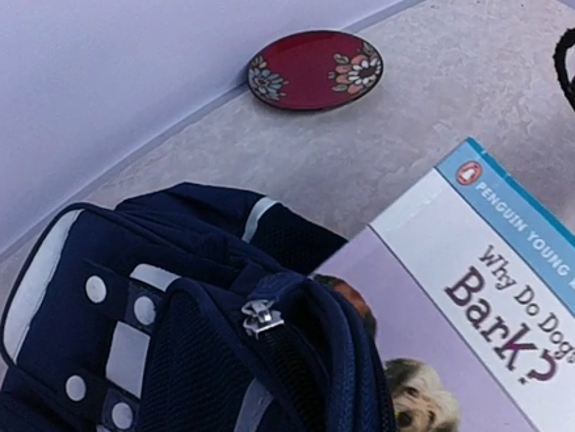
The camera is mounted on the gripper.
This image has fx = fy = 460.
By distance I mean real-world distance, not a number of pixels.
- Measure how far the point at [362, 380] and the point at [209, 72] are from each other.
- 51.0 cm
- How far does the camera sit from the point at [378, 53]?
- 53.1 cm
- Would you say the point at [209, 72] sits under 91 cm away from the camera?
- yep
